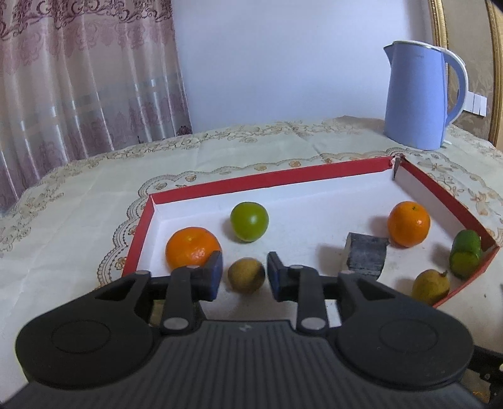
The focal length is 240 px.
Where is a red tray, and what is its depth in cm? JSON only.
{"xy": [267, 180], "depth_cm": 24.9}
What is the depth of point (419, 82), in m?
0.323
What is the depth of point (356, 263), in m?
0.143
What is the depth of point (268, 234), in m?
0.214
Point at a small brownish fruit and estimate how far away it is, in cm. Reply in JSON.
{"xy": [246, 275], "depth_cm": 13.7}
